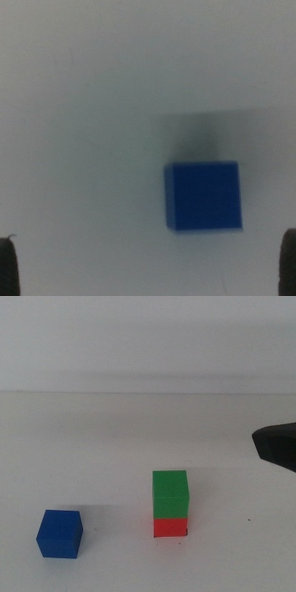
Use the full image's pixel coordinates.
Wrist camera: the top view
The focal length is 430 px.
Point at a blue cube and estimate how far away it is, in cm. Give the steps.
Location: (204, 196)
Edge pixels: (201, 161), (204, 230)
Span in pixels = √((204 - 201)² + (230 - 161)²) = 69 px
Real span ≈ 5.1 cm
Distance from the camera = focal length · real span / span in pixels = 430 · 5.1 / 69 = 31.8 cm
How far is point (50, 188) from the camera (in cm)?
36.4
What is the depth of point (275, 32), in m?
0.401
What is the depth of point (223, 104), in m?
0.387
